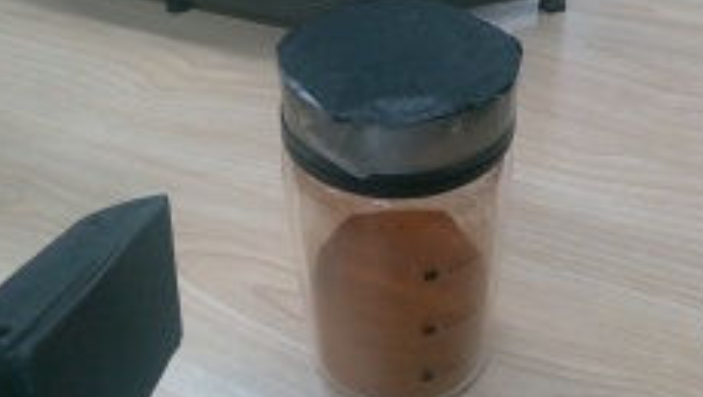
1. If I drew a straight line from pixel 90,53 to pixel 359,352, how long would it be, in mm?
307 mm
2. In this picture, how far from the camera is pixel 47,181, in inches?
12.8 in
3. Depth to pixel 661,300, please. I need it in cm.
24.5 cm
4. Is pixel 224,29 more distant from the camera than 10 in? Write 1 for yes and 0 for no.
1
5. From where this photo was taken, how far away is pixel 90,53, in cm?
42.1 cm
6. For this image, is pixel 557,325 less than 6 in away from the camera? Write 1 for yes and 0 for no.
0
